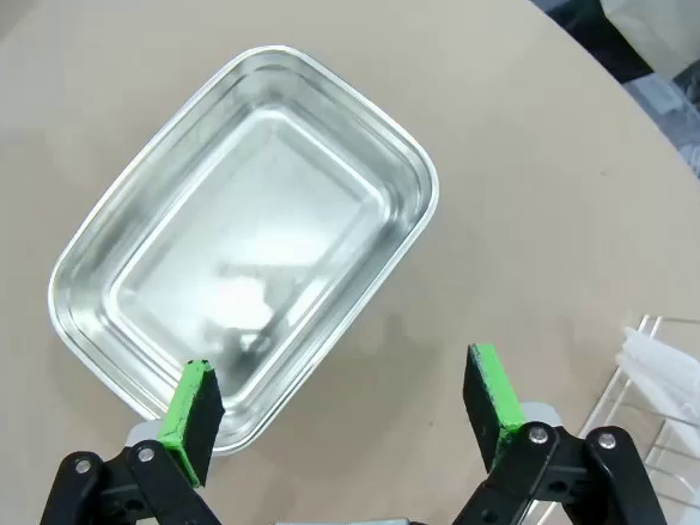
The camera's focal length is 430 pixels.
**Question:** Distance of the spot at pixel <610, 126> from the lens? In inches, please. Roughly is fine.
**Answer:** around 12 in

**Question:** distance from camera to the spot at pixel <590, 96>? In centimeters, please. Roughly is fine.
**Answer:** around 31 cm

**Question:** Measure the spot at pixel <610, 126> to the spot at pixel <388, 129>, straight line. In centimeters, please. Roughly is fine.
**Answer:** around 21 cm

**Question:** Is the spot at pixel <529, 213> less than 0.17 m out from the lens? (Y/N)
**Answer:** N

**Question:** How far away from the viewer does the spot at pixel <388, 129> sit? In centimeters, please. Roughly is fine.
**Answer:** around 23 cm

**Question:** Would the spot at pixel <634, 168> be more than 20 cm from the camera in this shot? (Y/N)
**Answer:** Y

